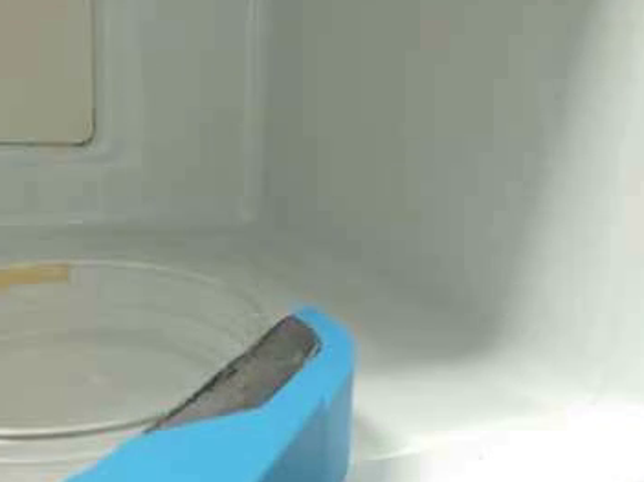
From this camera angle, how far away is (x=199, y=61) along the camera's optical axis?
1.316 ft

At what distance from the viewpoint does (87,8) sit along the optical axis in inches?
14.49

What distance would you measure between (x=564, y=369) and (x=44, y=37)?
26.0cm

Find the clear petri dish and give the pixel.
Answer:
(19, 367)

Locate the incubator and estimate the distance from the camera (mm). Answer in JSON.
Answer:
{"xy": [432, 110], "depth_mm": 298}

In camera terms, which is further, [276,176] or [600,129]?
[276,176]

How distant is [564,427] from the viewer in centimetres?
21.0

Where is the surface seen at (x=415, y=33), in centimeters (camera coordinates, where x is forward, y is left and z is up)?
(30.5, -3.4, 7.6)

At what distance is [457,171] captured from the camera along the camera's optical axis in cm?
28.6

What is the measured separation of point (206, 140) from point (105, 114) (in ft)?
0.170

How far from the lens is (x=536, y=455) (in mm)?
197

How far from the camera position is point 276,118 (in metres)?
0.409

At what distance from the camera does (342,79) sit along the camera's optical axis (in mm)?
354

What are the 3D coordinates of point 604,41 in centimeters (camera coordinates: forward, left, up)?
(22.2, -7.4, 5.3)

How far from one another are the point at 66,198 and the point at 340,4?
0.503ft

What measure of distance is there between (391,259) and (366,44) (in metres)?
0.088

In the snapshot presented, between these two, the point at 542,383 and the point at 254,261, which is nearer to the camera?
the point at 542,383

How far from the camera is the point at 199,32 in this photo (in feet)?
1.304

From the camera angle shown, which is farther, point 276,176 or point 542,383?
point 276,176
